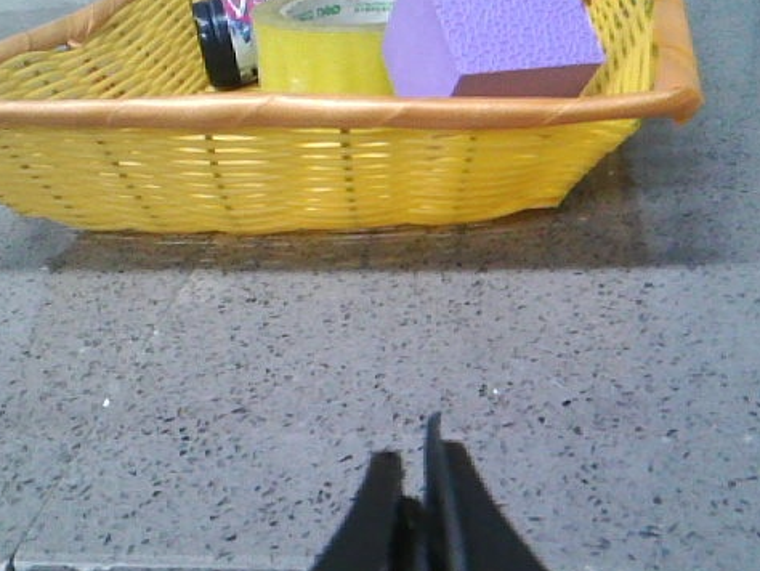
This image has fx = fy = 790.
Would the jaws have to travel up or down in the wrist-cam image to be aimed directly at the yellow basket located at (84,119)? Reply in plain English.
In the picture, up.
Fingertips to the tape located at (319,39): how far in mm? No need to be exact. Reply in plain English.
278 millimeters.
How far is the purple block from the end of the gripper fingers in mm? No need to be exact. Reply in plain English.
It's 221 millimeters.
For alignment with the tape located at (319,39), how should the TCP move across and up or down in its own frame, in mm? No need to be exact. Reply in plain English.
Move the gripper 43 millimeters to the left and 53 millimeters up.
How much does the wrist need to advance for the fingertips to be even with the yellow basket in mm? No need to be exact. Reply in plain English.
Roughly 174 millimeters ahead of the tips.
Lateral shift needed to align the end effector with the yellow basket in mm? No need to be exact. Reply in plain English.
About 113 millimeters to the left, I think.
